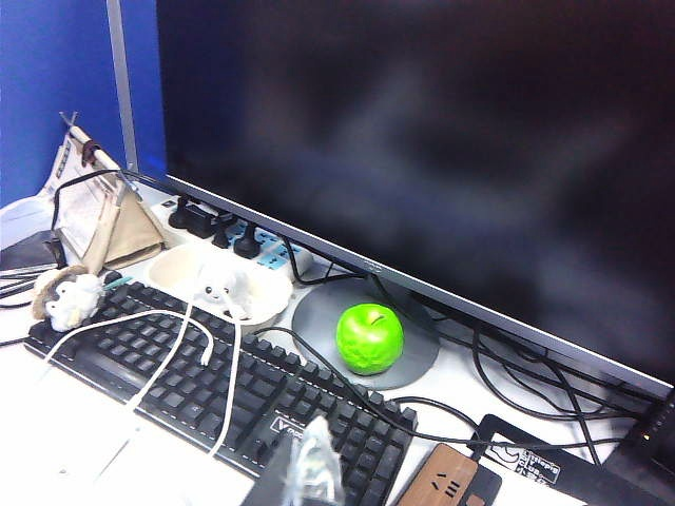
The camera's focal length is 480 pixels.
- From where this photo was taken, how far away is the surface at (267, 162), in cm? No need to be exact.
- 54 centimeters from the camera.
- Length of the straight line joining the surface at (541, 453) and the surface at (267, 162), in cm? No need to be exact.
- About 44 centimeters, straight-line.
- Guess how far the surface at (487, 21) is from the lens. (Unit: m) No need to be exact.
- The camera is 0.37 meters from the surface at (487, 21).
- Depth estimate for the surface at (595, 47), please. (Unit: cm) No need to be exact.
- 35 centimeters or so.
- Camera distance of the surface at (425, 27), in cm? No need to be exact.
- The depth is 40 centimeters.
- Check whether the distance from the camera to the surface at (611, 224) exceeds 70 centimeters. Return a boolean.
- False
